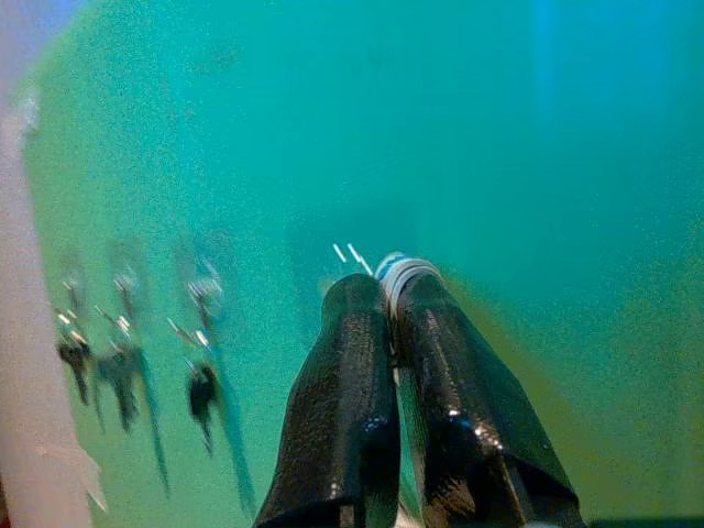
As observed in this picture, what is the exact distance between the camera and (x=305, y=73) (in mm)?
141

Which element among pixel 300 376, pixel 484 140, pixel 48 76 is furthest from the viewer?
pixel 48 76

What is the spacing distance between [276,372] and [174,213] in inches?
3.81

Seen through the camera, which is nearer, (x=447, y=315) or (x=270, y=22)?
(x=447, y=315)

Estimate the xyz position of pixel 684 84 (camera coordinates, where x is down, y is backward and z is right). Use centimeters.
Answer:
(-3.2, -8.1, 6.1)

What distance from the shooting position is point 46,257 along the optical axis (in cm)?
38.8

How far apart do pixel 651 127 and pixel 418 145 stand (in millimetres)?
52

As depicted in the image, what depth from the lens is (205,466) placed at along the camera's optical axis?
0.747ft

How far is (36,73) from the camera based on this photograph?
0.327 m

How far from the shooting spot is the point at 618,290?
0.303 ft

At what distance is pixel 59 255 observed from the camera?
1.175ft

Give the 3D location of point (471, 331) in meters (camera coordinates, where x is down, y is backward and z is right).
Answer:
(0.012, -0.076, 0.020)

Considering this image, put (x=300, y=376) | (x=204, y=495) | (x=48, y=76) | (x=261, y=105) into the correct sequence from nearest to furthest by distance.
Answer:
(x=300, y=376), (x=261, y=105), (x=204, y=495), (x=48, y=76)

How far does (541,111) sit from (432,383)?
6.6cm

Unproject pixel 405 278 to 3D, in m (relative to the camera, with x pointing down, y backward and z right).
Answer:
(0.005, -0.104, 0.012)

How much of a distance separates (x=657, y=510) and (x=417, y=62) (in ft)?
0.381

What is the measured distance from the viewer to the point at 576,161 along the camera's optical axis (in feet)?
0.308

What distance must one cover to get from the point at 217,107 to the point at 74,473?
1.474 ft

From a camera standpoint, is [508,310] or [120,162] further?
[120,162]

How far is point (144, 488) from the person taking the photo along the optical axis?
0.301 m

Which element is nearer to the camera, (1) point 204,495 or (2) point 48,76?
(1) point 204,495

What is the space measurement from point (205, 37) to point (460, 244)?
0.443ft

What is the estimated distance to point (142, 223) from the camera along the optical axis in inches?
9.57
